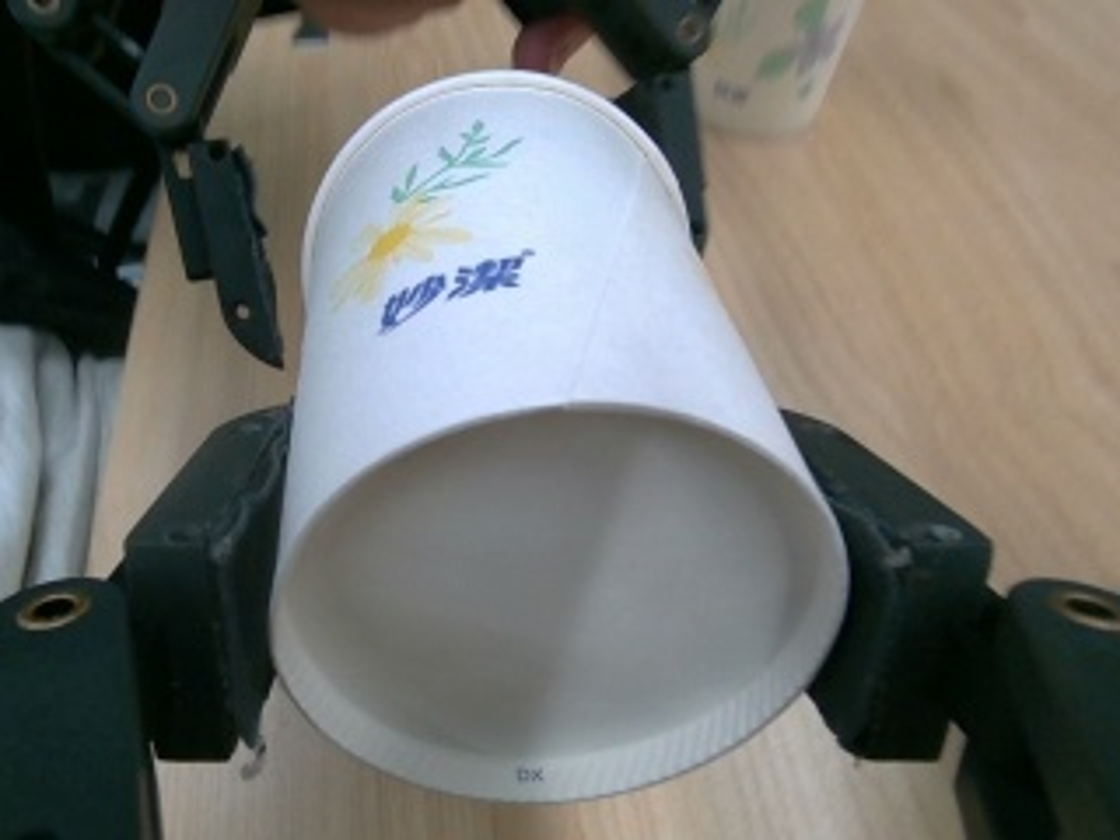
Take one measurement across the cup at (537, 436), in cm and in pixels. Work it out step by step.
Physical span ≈ 4.7 cm
Endpoints: (282, 556), (739, 342)
Apparent span = √((739 − 282)² + (556 − 342)²) = 505 px
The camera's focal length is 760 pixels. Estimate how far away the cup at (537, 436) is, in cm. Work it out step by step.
Distance = focal length × physical span ÷ apparent span = 760 × 4.7 ÷ 505 = 7.1 cm
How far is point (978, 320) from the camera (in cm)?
25.1
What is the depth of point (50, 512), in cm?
26.0
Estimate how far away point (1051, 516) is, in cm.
20.9
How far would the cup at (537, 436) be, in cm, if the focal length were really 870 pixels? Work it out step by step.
Distance = focal length × physical span ÷ apparent span = 870 × 4.7 ÷ 505 = 8.1 cm
